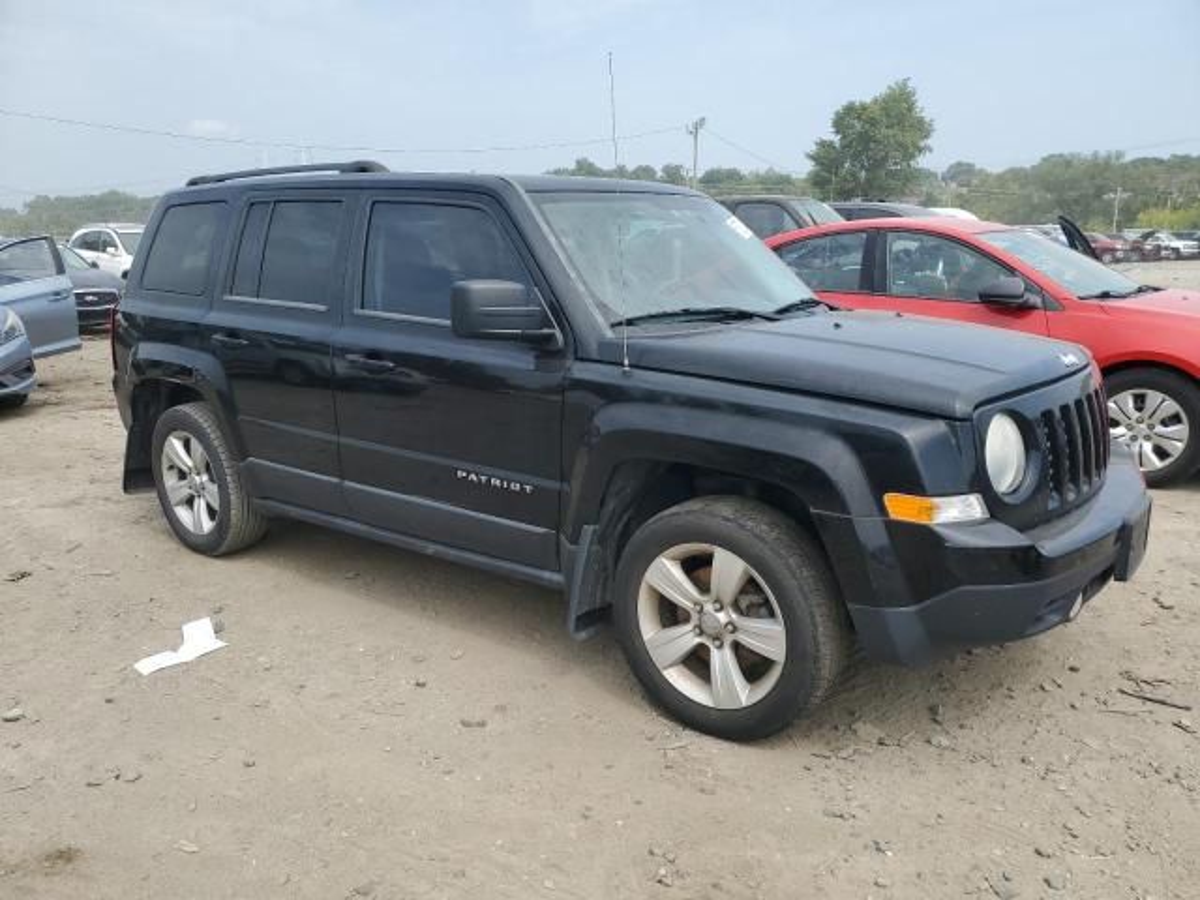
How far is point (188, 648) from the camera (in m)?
4.070
